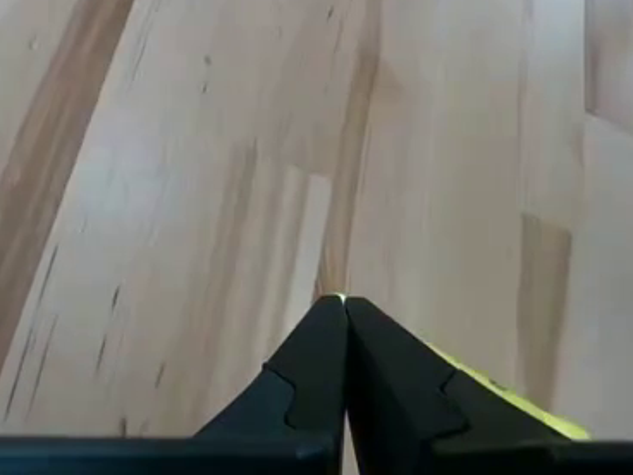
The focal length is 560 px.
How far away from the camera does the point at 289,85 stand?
21.3 cm

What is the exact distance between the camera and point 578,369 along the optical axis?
24.3cm

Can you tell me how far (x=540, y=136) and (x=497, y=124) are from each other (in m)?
0.026

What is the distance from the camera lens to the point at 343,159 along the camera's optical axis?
216mm

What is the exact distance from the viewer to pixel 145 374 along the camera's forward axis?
6.55 inches

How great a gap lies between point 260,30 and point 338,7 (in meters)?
0.040

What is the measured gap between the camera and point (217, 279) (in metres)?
0.183

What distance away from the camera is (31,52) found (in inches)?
6.84

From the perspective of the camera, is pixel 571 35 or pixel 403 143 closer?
pixel 403 143

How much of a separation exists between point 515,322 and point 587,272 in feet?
0.176

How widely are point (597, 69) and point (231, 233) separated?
0.755 ft

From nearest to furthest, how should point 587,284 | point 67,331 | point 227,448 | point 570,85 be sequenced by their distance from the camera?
point 227,448
point 67,331
point 587,284
point 570,85

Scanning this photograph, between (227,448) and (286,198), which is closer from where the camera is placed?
(227,448)

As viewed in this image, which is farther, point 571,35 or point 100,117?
point 571,35

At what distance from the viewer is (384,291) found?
21.0 centimetres

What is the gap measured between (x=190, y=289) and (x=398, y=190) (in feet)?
0.306

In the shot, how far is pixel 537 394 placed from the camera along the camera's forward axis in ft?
0.754

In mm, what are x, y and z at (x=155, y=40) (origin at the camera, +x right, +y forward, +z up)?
(-57, 193, 69)

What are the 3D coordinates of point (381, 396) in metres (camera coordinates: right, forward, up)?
(0.009, 0.076, -0.022)

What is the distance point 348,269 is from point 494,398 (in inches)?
5.40

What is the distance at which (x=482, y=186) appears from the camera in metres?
0.244

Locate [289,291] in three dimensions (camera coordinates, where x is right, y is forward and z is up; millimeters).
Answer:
(-9, 193, -19)

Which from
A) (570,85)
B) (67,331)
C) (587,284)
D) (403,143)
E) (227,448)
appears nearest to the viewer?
(227,448)
